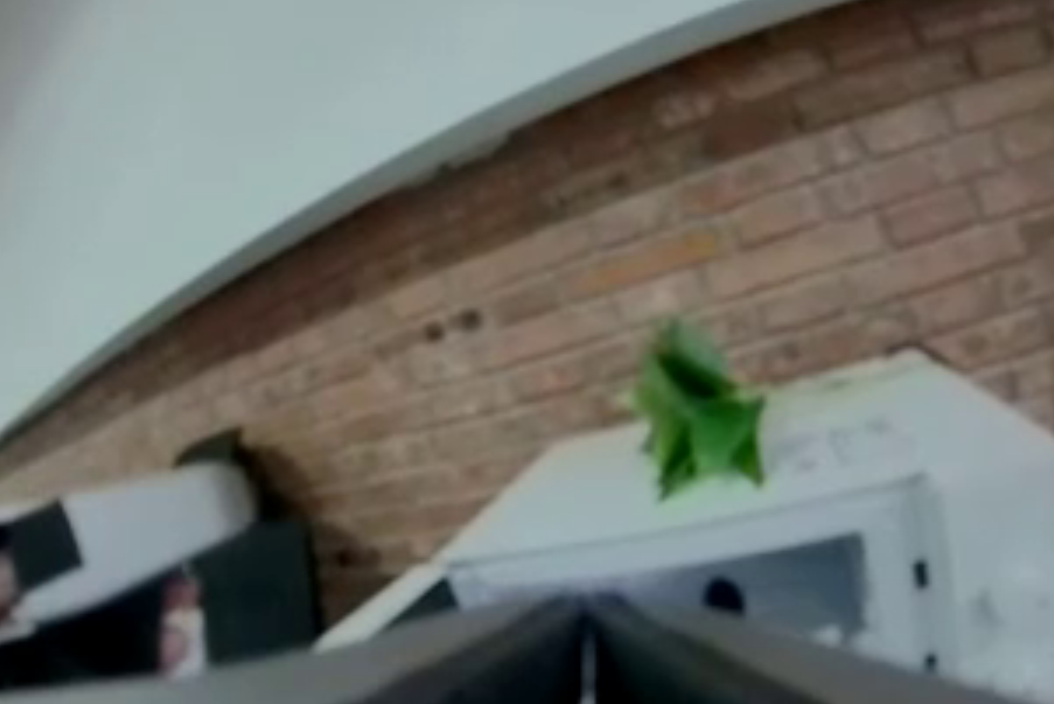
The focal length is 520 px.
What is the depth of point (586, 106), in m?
0.681
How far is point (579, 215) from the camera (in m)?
0.705
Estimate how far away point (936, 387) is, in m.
0.377
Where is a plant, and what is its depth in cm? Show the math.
Location: (695, 408)
Opposite edges: (644, 413), (758, 396)
Apparent size = sqrt((758 - 644)^2 + (413 - 396)^2) = 115 px
Real size ≈ 8.6 cm
Distance = focal length * real size / apparent size = 520 * 8.6 / 115 = 38.9 cm
